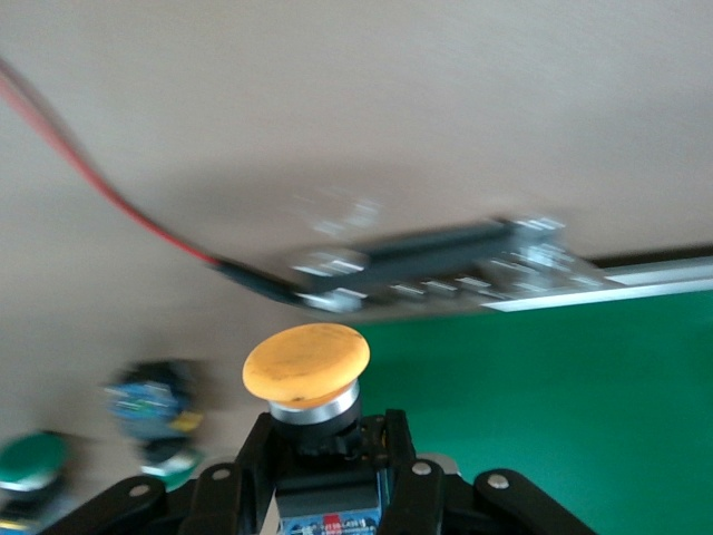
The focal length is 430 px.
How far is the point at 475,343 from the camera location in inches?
7.53

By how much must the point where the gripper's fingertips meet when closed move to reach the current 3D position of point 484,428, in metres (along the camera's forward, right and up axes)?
(0.042, 0.070, -0.013)

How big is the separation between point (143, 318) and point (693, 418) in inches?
11.89

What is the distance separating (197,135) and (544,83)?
0.597 feet

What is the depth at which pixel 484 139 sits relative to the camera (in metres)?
0.227

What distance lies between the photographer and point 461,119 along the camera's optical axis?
224 millimetres

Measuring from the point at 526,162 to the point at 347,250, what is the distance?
10.9cm

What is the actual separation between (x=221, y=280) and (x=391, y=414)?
0.148 metres

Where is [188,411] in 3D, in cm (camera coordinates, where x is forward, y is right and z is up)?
(27.6, -11.0, -9.0)

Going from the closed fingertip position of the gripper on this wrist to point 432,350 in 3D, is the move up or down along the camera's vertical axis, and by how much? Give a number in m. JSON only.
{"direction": "up", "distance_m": 0.027}

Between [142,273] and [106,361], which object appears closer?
[142,273]

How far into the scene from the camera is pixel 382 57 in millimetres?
215

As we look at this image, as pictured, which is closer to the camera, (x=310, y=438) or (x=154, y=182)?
(x=310, y=438)

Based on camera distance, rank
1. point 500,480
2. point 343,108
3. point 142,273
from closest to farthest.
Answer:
point 500,480, point 343,108, point 142,273

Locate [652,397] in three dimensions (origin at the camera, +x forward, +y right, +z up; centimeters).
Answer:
(19.7, 13.4, -5.7)

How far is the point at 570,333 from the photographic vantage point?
0.188 metres

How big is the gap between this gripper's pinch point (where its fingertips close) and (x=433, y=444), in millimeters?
69

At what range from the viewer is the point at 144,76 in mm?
221

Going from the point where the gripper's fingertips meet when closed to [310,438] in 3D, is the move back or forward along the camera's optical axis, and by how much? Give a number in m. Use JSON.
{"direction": "back", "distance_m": 0.036}

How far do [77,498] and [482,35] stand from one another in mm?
414

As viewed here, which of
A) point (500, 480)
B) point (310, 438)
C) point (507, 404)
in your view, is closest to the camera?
point (500, 480)

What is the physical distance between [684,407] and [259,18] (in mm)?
274

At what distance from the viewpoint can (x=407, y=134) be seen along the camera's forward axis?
8.94 inches

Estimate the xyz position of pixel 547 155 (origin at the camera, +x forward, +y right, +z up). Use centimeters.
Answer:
(22.9, 10.0, 6.2)

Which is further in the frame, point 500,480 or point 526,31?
point 526,31

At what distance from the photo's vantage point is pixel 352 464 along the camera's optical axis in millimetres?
133

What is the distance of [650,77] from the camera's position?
0.215 metres
